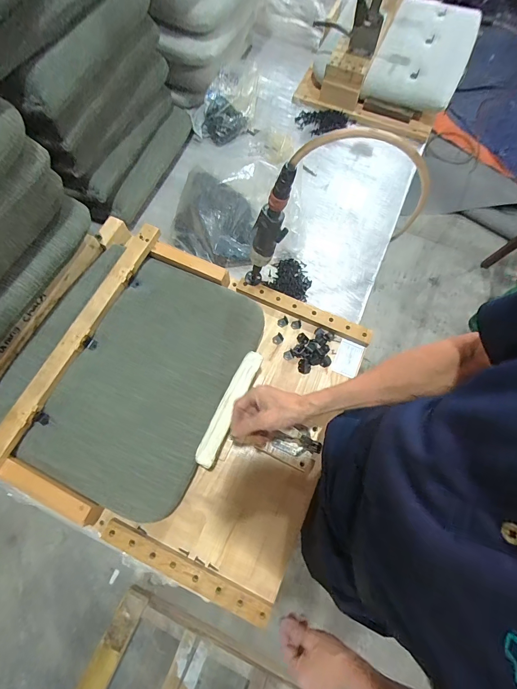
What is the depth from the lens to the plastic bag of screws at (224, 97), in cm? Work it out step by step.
Edge pixels: (227, 66), (227, 144)
Actual span across the line of sight ≈ 20.7 cm
Span in the image = 144 - 66 = 78 px
Focal length ≈ 330 px
Distance from the camera = focal length × actual span / span in the image = 330 × 20.7 / 78 = 87.6 cm
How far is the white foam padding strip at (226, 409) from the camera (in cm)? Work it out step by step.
Edge pixels: (255, 352), (201, 466)
Actual span across the line of sight ≈ 21.8 cm
Span in the image = √((255 - 201)² + (466 - 352)²) = 126 px
Distance from the camera = focal length × actual span / span in the image = 330 × 21.8 / 126 = 57.1 cm
